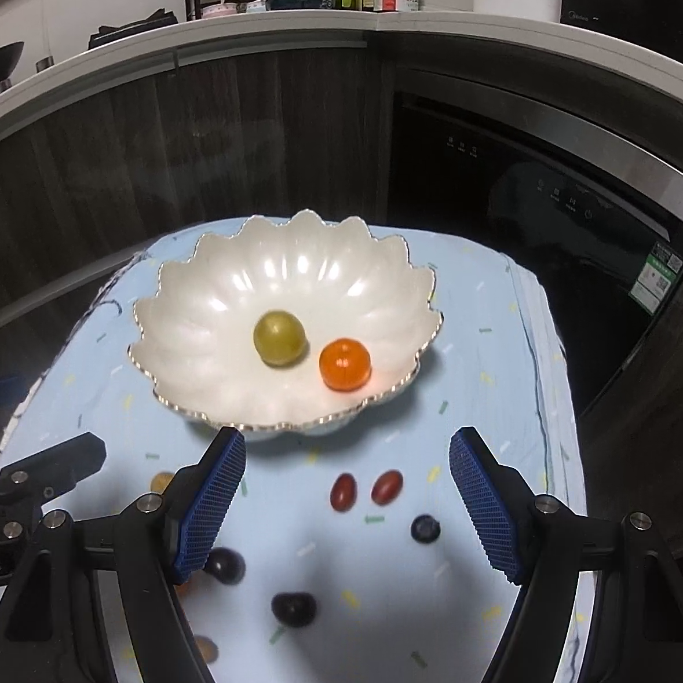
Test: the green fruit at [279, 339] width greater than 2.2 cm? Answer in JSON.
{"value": true}

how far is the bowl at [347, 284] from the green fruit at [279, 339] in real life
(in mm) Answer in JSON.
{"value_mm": 120}

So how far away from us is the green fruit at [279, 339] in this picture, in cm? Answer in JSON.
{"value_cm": 30.8}

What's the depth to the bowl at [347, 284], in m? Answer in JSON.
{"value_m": 0.394}

